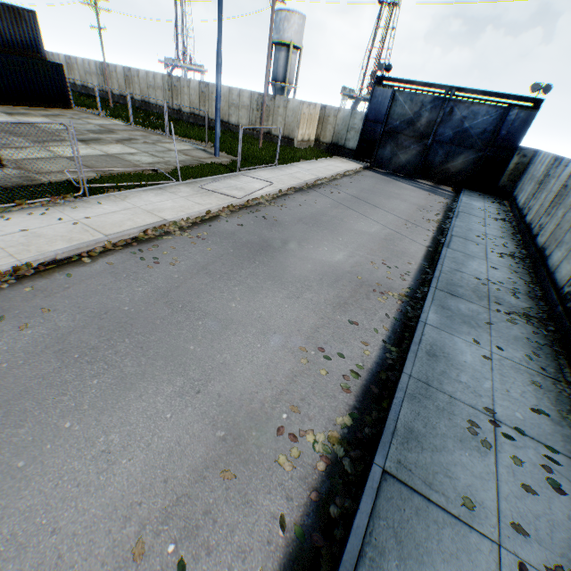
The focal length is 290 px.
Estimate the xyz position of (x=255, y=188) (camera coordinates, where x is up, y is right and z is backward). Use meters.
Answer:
(4.47, -1.38, -13.17)

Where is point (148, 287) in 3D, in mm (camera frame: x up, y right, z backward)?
(-49, -3021, -6297)

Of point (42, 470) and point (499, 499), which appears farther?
point (499, 499)

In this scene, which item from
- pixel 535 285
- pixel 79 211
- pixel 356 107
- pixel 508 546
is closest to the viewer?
pixel 508 546

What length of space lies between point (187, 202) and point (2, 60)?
858 inches

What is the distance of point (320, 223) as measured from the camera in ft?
37.1

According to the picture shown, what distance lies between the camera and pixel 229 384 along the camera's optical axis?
181 inches

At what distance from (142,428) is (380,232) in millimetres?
10467

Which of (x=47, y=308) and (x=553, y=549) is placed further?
(x=47, y=308)

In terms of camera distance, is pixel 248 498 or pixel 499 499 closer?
pixel 248 498

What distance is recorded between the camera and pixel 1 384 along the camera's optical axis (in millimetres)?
4012

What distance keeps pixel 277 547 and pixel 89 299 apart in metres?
5.29

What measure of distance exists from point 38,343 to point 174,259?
11.2 ft

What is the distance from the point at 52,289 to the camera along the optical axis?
577 centimetres

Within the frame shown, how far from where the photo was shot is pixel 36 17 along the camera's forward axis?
21500 mm

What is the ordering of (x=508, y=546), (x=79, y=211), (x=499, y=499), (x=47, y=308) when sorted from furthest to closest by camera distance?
(x=79, y=211) > (x=47, y=308) > (x=499, y=499) > (x=508, y=546)

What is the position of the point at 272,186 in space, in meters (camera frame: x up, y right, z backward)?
(4.88, -0.63, -14.00)

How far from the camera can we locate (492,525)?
3352 millimetres

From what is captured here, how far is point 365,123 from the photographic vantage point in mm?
23750

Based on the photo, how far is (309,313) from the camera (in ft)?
21.1

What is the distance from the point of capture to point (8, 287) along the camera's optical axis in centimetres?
561

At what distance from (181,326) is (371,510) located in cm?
413

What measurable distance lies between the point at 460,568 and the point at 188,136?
2530 centimetres
